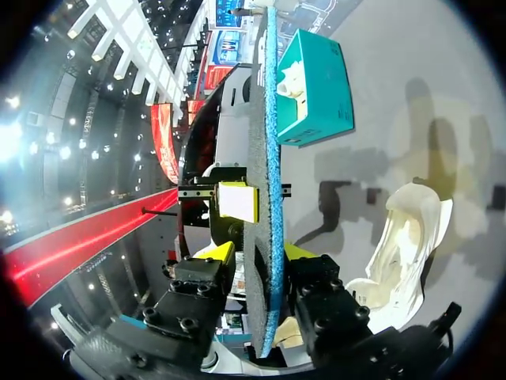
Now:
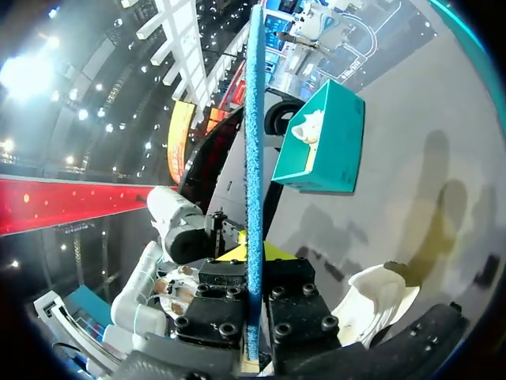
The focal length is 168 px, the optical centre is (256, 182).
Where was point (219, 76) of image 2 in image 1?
[185, 69]
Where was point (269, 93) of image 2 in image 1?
[240, 68]
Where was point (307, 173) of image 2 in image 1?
[304, 118]
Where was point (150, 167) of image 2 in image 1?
[146, 177]
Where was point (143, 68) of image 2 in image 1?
[109, 86]
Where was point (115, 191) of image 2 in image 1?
[120, 213]
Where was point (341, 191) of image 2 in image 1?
[342, 131]
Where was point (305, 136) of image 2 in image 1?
[289, 91]
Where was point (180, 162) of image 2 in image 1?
[173, 162]
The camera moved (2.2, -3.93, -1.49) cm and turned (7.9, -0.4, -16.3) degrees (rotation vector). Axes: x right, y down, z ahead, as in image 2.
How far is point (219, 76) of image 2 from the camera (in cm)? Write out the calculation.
Match in image 1: (185, 69)
Lens distortion: too large to triangulate
Depth by eye ~ 616.0 cm
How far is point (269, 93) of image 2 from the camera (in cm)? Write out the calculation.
Match in image 1: (240, 68)
Lens distortion: too large to triangulate
Depth by eye ~ 278.7 cm
